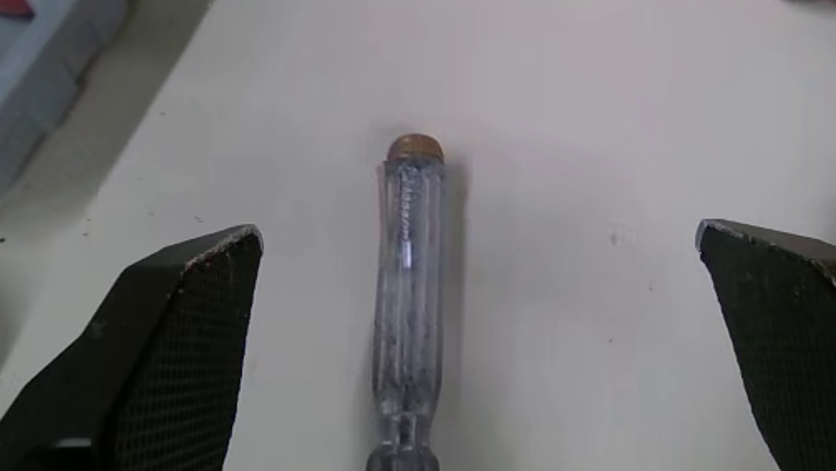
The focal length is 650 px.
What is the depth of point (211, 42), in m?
0.162
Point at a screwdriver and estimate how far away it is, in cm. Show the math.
Position in the image: (405, 294)
Opposite edges: (372, 361), (442, 363)
Size in pixels = sqrt((442 - 372)**2 + (363 - 361)**2) = 70 px
Actual size ~ 1.4 cm
Depth = focal length * actual size / size in pixels = 650 * 1.4 / 70 = 13.0 cm
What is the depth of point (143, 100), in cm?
15.3
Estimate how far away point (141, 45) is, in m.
0.160
